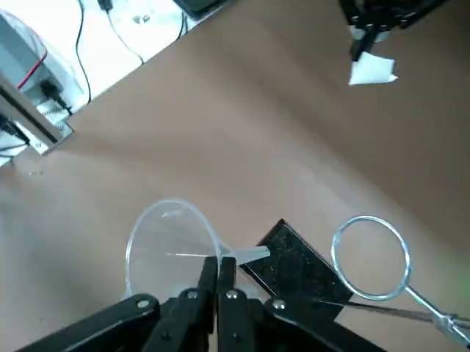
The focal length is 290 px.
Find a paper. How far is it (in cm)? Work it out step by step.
Position in the image: (371, 70)
Edges: (371, 54), (373, 83)
Size in pixels = sqrt((373 - 371)^2 + (83 - 54)^2) = 29 px
Real size: about 3.2 cm
Depth = focal length * real size / size in pixels = 290 * 3.2 / 29 = 32.0 cm
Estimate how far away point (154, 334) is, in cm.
7.9
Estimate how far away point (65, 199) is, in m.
0.578
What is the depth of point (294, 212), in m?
0.621
